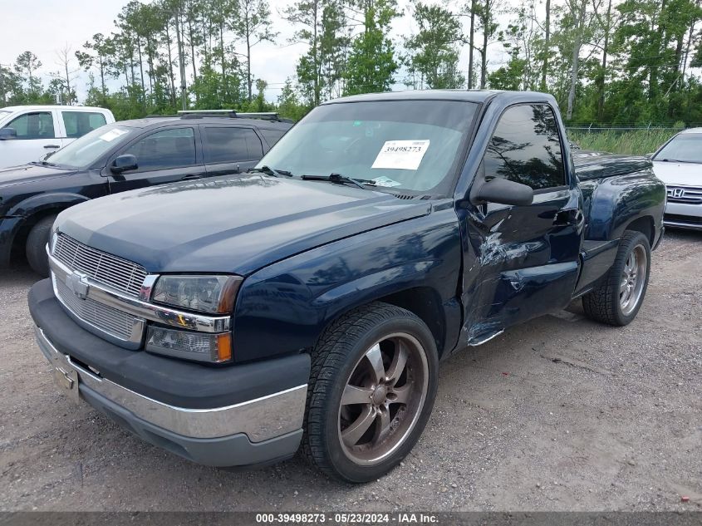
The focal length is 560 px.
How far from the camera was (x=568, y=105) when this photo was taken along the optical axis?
124 feet

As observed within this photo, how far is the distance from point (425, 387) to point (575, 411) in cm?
121

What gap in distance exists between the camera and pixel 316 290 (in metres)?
2.24

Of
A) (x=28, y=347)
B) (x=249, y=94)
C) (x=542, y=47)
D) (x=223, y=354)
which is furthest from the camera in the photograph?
(x=249, y=94)

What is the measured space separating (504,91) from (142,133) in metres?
4.70

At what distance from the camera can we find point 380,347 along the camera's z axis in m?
2.67

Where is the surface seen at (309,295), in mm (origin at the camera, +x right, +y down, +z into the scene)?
(-166, 130, 2225)

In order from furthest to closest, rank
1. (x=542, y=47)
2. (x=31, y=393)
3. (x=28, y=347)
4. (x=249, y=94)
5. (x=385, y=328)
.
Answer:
(x=249, y=94)
(x=542, y=47)
(x=28, y=347)
(x=31, y=393)
(x=385, y=328)

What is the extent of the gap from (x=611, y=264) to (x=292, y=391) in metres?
3.26

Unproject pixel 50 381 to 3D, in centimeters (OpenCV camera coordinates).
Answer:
(-196, 77, 362)

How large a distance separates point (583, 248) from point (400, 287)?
2073 mm

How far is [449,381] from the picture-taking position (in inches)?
149

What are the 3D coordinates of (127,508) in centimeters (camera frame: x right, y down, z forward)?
(-100, 109, 248)

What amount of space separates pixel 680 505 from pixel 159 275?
2560 millimetres

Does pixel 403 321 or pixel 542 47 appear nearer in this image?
pixel 403 321

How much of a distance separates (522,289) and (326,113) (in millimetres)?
1797

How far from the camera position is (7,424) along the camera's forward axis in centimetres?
313

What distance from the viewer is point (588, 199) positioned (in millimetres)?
4289

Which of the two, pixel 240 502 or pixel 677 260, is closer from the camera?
pixel 240 502

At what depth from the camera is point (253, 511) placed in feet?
8.18

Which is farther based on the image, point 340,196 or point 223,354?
point 340,196

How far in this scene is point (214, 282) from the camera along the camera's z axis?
6.89 feet

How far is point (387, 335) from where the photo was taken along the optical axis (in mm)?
2523
